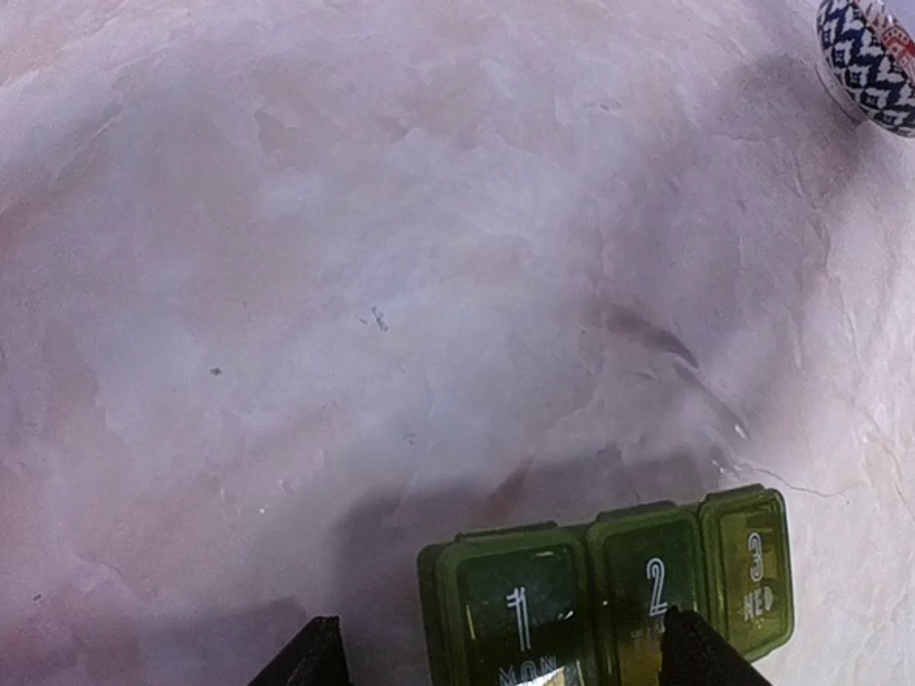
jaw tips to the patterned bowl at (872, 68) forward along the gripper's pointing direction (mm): 192
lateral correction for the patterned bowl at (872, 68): right
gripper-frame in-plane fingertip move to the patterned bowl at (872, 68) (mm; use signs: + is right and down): [195, -138]
